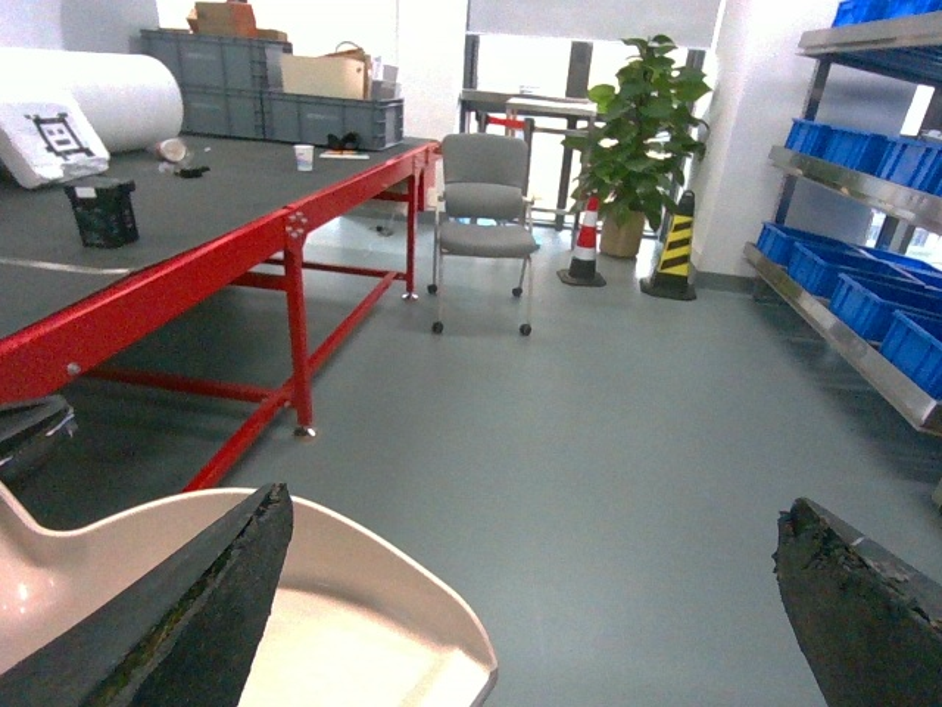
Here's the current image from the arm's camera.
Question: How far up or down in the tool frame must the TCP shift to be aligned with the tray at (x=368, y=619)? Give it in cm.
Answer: 17.9 down

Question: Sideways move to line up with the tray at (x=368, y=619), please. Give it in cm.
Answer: 6.4 to the left

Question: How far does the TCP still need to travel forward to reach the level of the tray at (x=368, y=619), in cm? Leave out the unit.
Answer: 11.0

